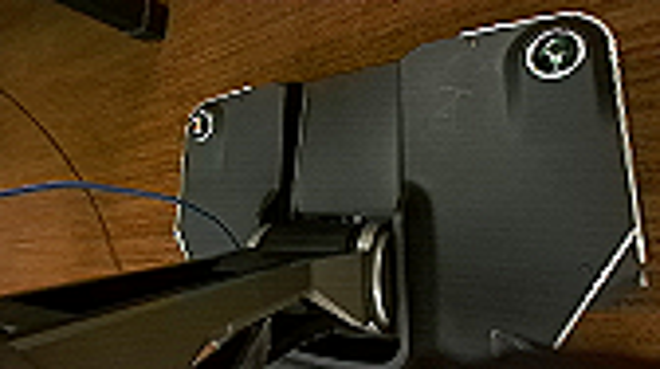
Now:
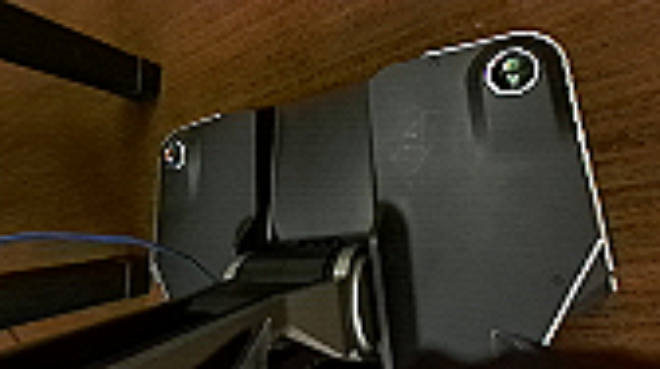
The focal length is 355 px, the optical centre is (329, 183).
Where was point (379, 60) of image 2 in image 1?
[412, 39]
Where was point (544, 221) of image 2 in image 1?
[575, 209]
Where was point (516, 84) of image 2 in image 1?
[558, 66]
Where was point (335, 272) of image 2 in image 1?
[359, 245]
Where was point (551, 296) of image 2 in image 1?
[576, 285]
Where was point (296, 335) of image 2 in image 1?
[319, 300]
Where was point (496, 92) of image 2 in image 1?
[536, 74]
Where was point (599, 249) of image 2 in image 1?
[630, 241]
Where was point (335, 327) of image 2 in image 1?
[356, 297]
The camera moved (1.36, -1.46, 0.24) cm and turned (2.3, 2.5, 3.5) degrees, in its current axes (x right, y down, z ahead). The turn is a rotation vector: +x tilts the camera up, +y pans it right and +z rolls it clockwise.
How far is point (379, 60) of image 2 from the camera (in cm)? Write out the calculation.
Match in image 1: (412, 39)
Lens distortion: small
With the camera's turn undone = (412, 39) rotated by (-2.3, -2.5, -3.5) degrees = (386, 52)
Parallax in y = 52 - 60 = -8 px, too small to triangulate
Estimated depth: about 56.3 cm
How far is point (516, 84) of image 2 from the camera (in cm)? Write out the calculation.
Match in image 1: (558, 66)
Lens distortion: small
With the camera's turn undone = (558, 66) rotated by (-2.3, -2.5, -3.5) degrees = (527, 72)
Parallax in y = 72 - 84 = -12 px
Pixels from centre = 72 - 183 = -111 px
Depth = (focal length * move down - pixels from centre * move ahead) / parallax = (355 * (-1.46) - (-111) * 0.24) / (-12) = (-518.3 - (-26.64)) / (-12) = -491.66 / (-12) = 41.0 cm
